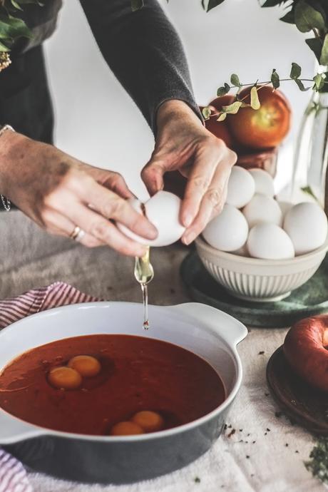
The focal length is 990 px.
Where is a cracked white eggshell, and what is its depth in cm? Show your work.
Pixel: (158, 218)
Opposite edges: (135, 240), (180, 199)
Size in pixels = sqrt((180 - 135)^2 + (240 - 199)^2) = 61 px
True size: about 5.2 cm
Distance from the camera = focal length * true size / size in pixels = 990 * 5.2 / 61 = 84.4 cm
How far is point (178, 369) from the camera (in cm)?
86.0
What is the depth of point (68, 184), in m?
0.786
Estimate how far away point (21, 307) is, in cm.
97.8
